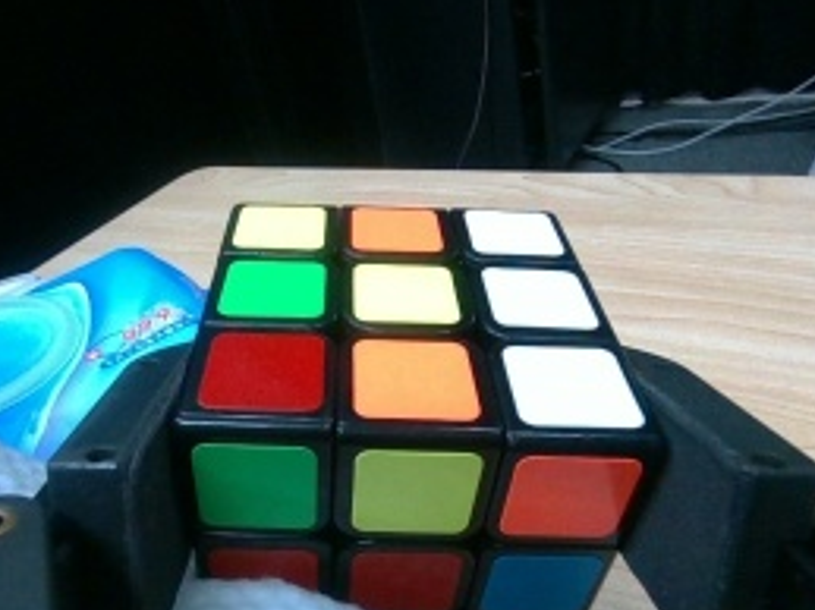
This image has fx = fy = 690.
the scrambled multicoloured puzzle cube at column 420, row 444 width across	5.1 cm.
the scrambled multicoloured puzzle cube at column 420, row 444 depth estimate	6.9 cm.
